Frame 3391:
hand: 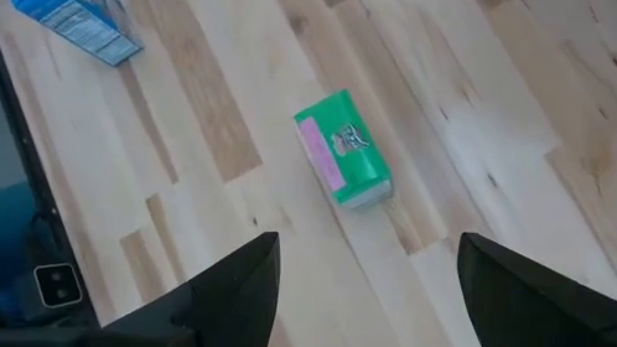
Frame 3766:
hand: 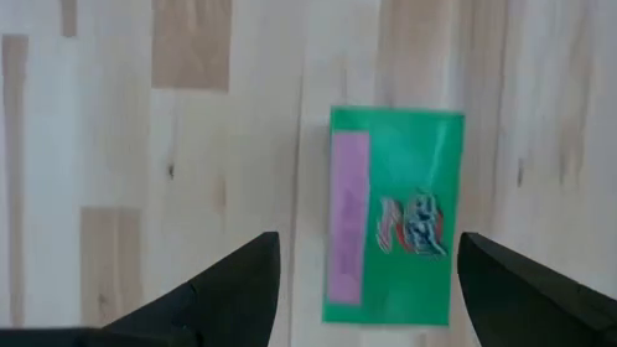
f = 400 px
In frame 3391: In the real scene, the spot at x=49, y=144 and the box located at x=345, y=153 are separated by 377 mm, point to point.
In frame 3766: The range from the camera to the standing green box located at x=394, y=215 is 121 mm.
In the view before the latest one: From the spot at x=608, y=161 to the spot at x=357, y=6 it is 285 mm.
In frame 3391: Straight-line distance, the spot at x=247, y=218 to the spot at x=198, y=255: 64 mm.
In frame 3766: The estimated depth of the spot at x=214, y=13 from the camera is 240 mm.
